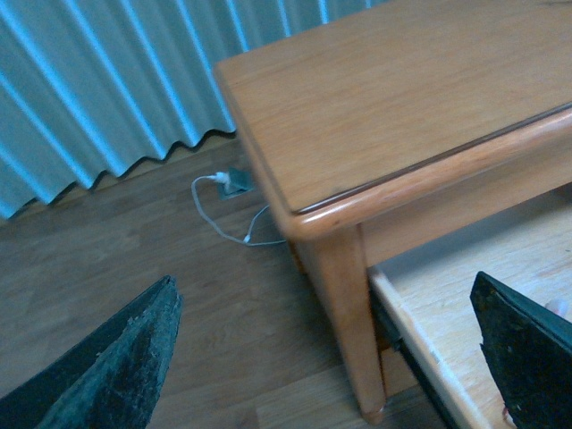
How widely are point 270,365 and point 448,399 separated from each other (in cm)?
51.3

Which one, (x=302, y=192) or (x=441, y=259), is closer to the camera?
(x=302, y=192)

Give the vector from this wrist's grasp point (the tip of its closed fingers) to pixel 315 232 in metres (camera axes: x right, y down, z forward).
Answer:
(0.011, -0.013, 0.141)

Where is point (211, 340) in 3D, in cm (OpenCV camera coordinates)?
(-16.7, 27.3, 80.2)

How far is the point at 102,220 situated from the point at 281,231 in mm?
1200

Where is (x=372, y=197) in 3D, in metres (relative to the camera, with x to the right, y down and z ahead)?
(0.059, -0.016, 0.244)

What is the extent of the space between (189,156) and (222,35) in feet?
1.549

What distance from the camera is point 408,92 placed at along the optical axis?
1.095 ft

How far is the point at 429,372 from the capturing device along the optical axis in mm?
282

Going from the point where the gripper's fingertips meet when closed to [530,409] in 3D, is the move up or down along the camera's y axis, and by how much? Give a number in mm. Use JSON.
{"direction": "down", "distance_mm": 21}

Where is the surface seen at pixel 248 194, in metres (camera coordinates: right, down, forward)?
(-0.122, -0.083, 1.163)

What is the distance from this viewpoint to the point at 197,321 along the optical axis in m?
0.850

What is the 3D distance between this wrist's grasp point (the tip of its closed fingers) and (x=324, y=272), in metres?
0.192

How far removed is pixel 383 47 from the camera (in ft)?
1.426

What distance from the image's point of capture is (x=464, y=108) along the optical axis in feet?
0.947

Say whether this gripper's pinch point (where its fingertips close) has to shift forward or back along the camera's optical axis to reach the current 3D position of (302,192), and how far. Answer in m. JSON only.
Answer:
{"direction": "forward", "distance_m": 0.156}

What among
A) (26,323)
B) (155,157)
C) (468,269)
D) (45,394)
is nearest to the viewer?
(45,394)

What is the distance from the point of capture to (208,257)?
995 millimetres

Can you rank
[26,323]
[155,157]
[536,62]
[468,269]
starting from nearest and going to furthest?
1. [536,62]
2. [468,269]
3. [26,323]
4. [155,157]

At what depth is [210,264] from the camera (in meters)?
0.976

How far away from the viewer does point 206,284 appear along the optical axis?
0.927 metres

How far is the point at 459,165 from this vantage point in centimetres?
24.9

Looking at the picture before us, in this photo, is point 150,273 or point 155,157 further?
point 155,157

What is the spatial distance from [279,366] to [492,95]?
61.3 cm

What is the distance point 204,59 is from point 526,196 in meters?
1.179

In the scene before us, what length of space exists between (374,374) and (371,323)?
121 mm
